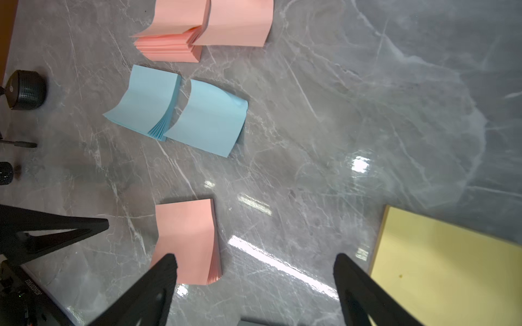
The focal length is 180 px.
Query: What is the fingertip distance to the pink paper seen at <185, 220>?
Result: 137 mm.
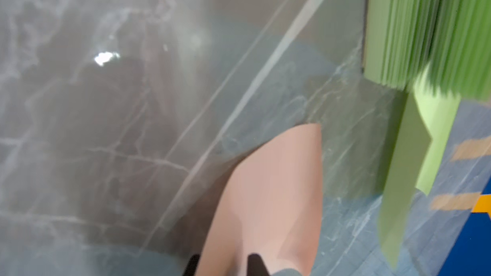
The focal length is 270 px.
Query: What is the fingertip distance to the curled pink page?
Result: 23 mm.
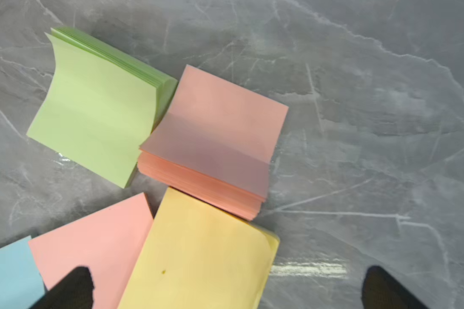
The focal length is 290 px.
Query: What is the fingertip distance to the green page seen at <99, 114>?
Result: 142 mm.
